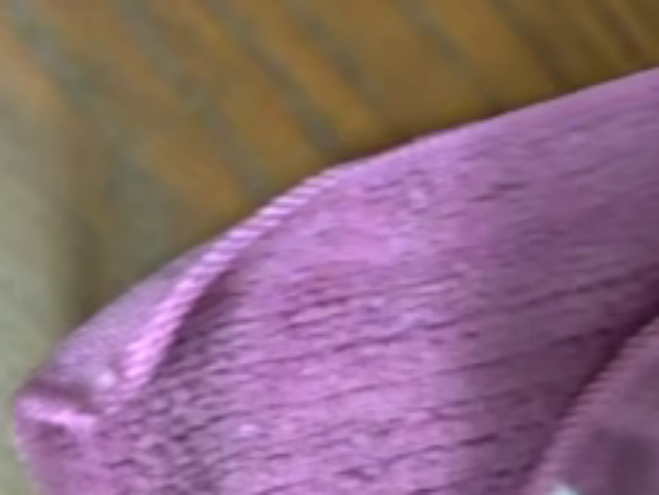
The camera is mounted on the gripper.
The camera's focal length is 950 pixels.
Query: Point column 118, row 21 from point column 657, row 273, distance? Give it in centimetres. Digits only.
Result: 10.3
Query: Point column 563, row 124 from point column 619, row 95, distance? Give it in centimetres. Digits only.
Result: 1.2
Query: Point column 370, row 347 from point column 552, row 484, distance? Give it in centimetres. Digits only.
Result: 4.1
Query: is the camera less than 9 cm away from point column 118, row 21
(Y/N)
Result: N.
